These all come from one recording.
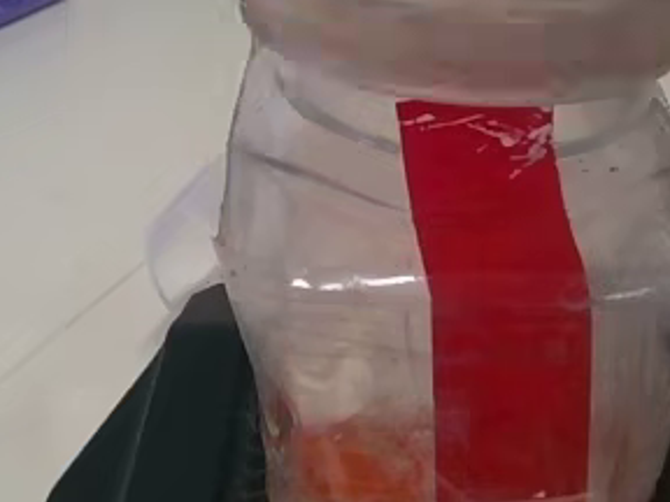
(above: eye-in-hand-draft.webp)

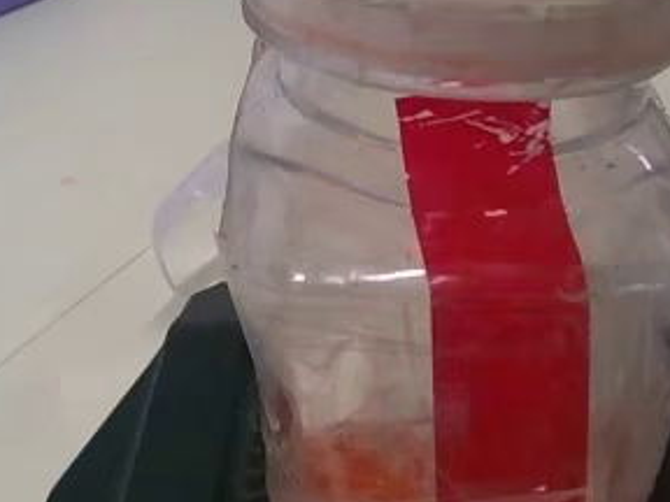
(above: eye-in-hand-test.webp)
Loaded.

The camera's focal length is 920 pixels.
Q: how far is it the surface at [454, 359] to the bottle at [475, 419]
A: About 5 mm.
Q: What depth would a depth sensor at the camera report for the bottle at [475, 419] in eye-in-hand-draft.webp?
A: Maybe 63 mm.
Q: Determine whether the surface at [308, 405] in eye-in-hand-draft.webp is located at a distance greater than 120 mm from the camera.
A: no
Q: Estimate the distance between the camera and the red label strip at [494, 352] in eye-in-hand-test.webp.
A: Estimated at 63 mm.
